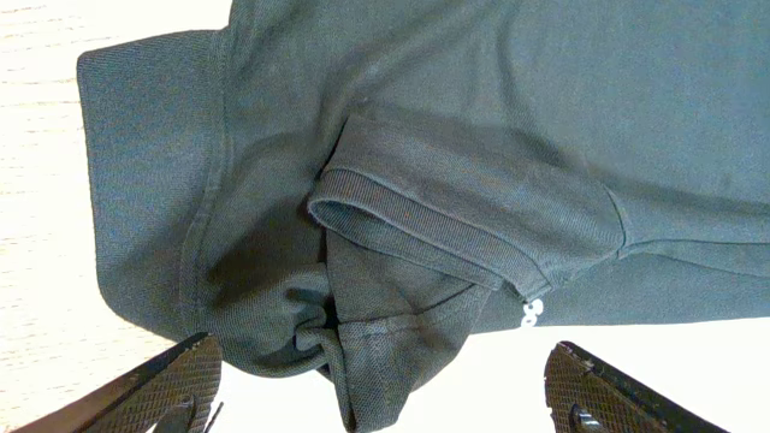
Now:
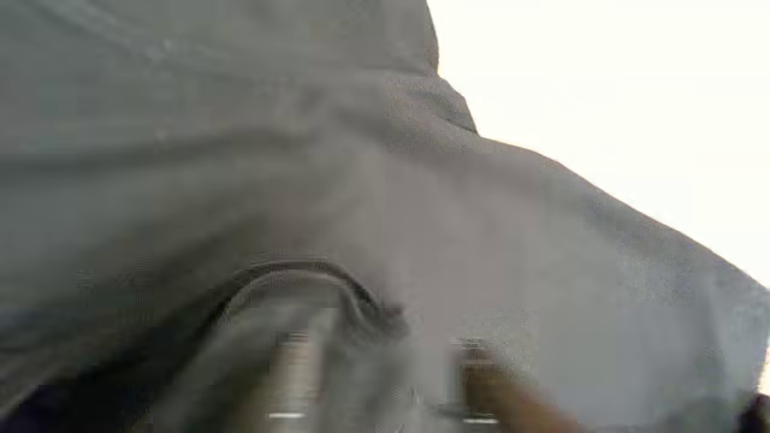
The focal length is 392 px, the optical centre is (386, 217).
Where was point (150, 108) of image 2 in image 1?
out of view
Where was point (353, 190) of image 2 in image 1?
out of view
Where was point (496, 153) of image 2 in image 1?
out of view
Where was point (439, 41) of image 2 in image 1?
out of view
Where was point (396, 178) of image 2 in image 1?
out of view
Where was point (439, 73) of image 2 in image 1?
out of view
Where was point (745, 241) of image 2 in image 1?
out of view
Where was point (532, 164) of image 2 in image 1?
out of view
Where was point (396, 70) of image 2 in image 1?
out of view
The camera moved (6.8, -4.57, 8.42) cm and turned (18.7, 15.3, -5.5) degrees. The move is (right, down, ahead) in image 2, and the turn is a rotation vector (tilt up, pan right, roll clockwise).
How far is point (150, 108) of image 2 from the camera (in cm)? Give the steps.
In image 1: out of view, so can't triangulate
Estimated depth ≈ 15.2 cm
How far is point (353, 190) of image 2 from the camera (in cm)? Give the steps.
In image 1: out of view, so can't triangulate
Estimated depth ≈ 18.6 cm
